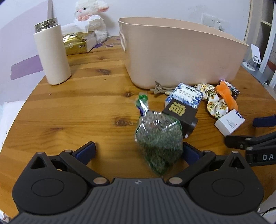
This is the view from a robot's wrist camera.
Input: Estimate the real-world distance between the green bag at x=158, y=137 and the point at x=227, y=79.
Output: 24.8 cm.
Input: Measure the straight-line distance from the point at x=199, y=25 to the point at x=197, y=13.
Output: 32.3 cm.
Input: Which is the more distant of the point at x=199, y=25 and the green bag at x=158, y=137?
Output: The point at x=199, y=25.
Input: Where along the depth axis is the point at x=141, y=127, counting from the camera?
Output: 14.2 cm.
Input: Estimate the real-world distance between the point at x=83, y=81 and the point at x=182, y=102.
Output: 20.7 cm.
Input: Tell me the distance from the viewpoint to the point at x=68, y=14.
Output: 43.0 cm.
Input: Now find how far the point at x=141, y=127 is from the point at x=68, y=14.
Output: 67.7 cm.
